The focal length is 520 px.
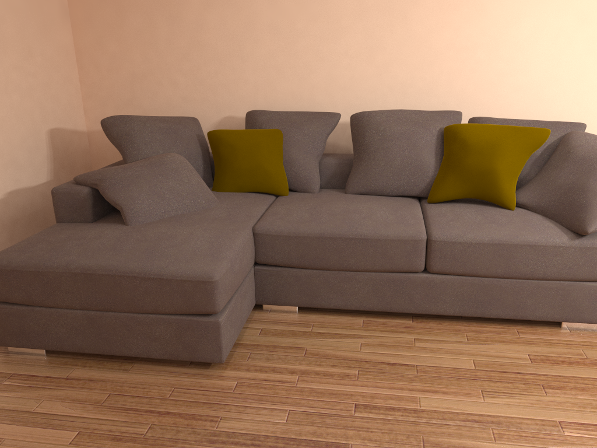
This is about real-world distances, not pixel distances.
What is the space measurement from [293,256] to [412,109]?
176 cm

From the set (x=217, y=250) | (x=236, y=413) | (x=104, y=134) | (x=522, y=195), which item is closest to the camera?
(x=236, y=413)

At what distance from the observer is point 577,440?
82.0 inches

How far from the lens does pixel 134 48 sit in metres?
4.25

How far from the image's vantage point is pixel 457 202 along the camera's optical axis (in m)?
3.36

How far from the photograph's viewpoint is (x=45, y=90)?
3.99m

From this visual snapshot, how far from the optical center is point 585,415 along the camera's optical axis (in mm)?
2221

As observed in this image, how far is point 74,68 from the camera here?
14.2 feet

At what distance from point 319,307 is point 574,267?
4.63 feet

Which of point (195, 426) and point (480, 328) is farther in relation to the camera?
point (480, 328)

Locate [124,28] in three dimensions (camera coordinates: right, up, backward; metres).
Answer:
(-1.42, 1.59, -4.21)

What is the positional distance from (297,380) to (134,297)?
888 mm

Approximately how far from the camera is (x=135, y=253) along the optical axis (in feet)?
8.51

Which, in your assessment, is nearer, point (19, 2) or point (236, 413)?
point (236, 413)

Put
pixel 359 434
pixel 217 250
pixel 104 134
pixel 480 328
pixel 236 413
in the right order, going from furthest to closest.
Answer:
pixel 104 134, pixel 480 328, pixel 217 250, pixel 236 413, pixel 359 434

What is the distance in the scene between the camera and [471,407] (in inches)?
90.0

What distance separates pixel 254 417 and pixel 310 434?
0.27 meters

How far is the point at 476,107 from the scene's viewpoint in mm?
3959

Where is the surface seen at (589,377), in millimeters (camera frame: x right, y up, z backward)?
(1392, -736, -2476)

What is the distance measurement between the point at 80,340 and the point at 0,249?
1.38m

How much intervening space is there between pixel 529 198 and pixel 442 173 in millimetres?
553

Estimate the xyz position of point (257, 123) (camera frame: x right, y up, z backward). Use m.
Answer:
(-0.31, 0.76, -3.90)

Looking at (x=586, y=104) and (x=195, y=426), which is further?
(x=586, y=104)
